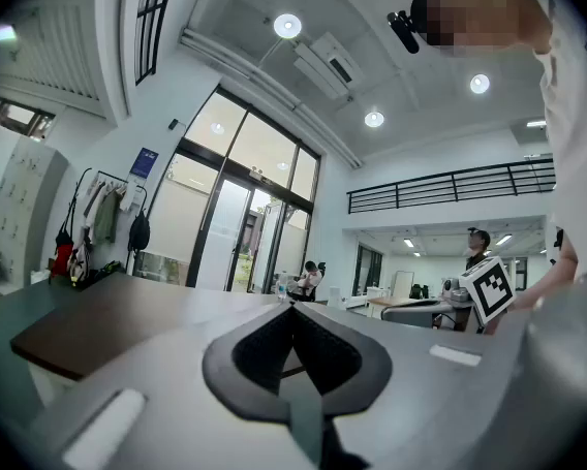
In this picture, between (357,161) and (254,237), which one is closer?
(254,237)

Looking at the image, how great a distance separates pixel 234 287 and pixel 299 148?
398.2 centimetres

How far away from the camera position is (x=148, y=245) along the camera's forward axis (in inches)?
76.60

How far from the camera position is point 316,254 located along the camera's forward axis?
155.25 inches

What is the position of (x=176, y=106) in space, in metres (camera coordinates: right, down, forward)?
(-2.028, -2.189, 1.801)

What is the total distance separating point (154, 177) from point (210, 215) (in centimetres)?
112.1

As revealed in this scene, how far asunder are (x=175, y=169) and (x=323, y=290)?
4.36 metres

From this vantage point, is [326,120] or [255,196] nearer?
[255,196]

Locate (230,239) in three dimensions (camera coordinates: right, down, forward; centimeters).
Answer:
(-120.2, 8.6, 288.1)

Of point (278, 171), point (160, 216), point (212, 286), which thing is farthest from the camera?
point (278, 171)

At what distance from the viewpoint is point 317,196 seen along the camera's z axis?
4.25m

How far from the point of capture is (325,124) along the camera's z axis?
140.49 inches

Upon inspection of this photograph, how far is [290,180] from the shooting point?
3783 mm

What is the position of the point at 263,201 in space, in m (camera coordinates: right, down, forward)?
(-0.712, -0.772, 3.544)

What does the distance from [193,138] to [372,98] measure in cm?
454.2

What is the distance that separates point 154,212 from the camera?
199.8cm

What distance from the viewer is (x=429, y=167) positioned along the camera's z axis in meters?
3.15

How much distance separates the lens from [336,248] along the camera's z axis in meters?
4.51

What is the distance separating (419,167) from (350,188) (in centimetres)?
221.8

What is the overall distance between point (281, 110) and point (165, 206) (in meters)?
3.36

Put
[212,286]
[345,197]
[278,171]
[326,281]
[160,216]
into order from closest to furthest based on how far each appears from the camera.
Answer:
[160,216] < [212,286] < [278,171] < [326,281] < [345,197]

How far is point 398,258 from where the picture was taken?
6962 millimetres
